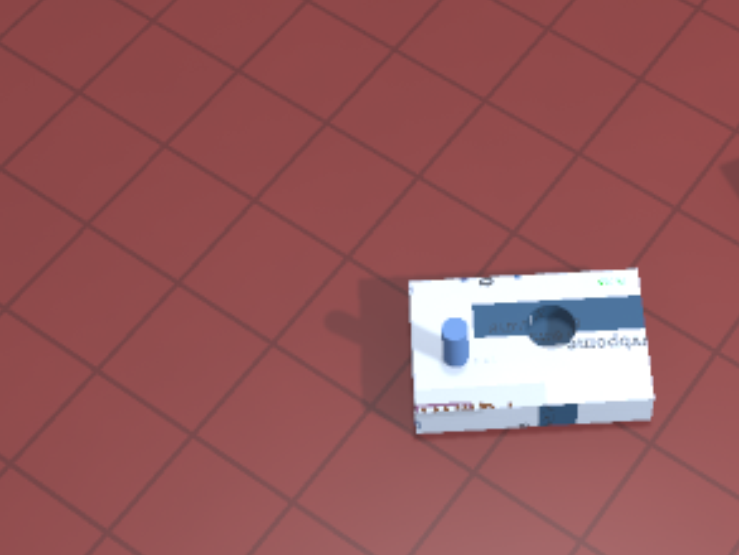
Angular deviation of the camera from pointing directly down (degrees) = 31°
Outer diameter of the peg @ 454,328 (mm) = 9 millimeters
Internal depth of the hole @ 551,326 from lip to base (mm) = 9 millimeters
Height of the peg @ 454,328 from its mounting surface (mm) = 20 millimeters
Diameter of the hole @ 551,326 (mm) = 18 millimeters
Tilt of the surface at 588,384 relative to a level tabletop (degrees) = 0°
